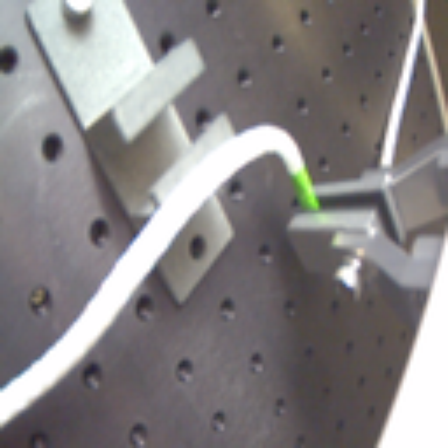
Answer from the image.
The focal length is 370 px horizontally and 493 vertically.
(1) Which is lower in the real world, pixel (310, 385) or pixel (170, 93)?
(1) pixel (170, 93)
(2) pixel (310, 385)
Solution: 2
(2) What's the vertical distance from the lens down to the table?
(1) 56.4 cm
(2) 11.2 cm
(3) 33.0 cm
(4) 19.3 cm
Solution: 2
